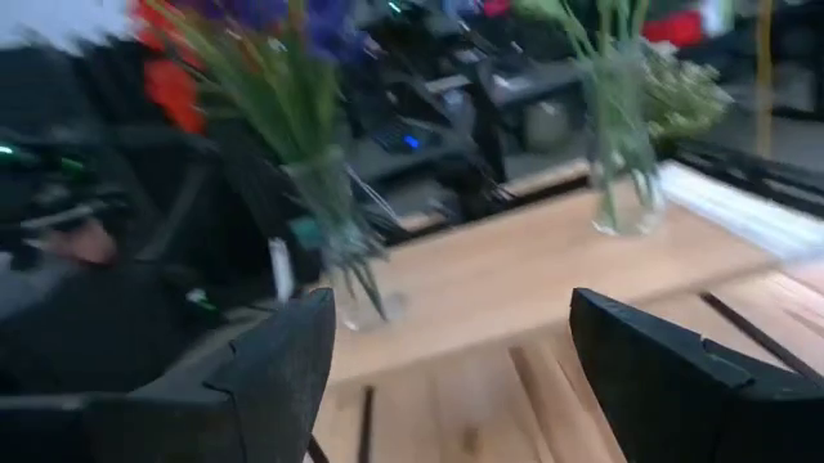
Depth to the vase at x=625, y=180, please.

34.0 cm

